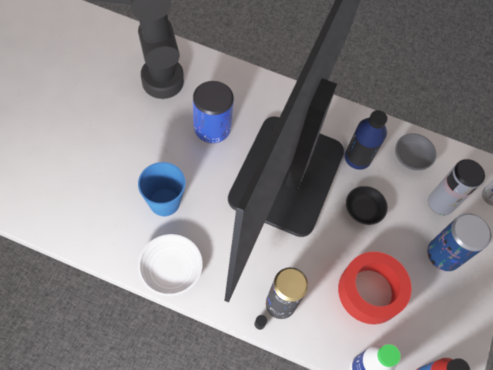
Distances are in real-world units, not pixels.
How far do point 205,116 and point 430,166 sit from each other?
0.443 metres

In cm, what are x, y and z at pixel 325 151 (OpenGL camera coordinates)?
(15.4, 6.5, -109.8)

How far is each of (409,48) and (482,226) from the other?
4.888 ft

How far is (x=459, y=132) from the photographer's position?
6.907 ft

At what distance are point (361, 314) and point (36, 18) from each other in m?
0.898

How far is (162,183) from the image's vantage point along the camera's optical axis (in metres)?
1.034

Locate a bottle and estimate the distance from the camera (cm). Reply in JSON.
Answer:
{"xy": [377, 358], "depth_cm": 81.9}

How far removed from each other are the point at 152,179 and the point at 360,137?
379 mm

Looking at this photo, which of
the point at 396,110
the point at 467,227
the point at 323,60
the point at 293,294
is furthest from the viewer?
the point at 396,110

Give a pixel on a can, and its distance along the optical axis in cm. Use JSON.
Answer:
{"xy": [456, 186], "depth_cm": 96.8}

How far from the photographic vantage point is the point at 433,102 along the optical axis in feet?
7.069

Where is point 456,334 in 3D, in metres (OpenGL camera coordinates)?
(0.362, -0.258, -0.971)

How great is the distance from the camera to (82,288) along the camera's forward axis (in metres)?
1.760

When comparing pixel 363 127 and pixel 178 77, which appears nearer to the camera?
pixel 363 127

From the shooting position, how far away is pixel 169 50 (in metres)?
1.015

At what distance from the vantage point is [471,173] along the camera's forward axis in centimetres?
95.5

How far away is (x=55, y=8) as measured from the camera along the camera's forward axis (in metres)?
1.218

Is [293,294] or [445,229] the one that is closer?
[293,294]

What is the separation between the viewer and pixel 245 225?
615mm
